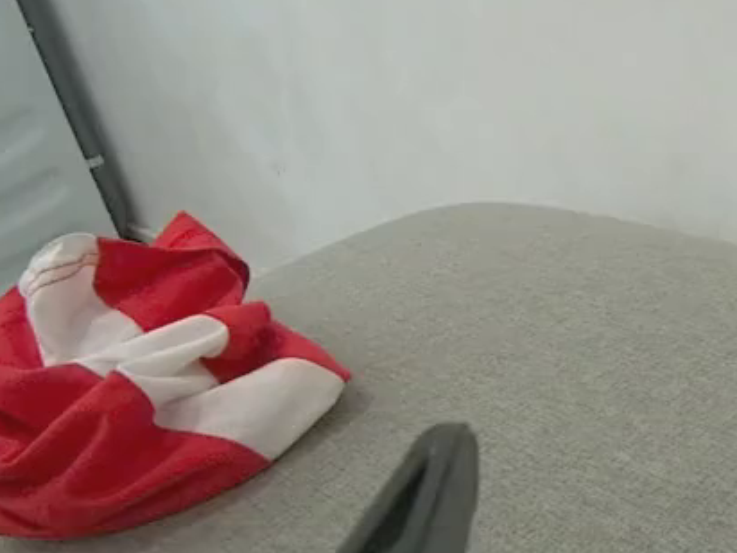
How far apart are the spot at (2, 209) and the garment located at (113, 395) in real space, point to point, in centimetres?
~145.1 centimetres

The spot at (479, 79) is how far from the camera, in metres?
~0.822 metres

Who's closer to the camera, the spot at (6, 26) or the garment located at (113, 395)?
The garment located at (113, 395)

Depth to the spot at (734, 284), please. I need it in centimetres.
~41.1 centimetres

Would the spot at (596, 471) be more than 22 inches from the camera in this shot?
Nope

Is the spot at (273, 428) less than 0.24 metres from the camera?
Nope

